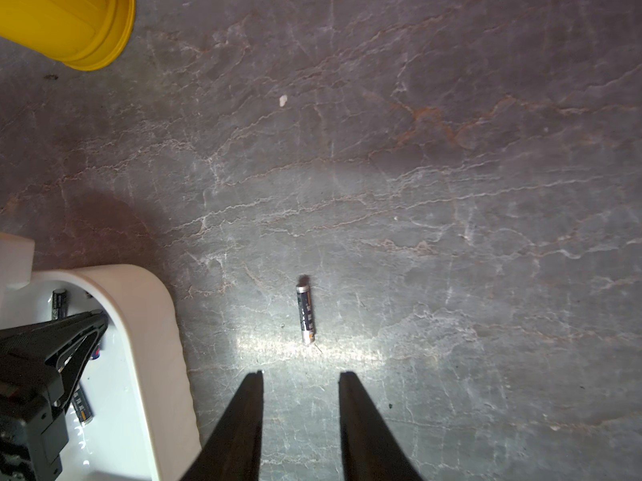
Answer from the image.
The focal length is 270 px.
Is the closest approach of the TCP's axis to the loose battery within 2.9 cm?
No.
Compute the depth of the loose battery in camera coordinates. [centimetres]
20.3 cm.
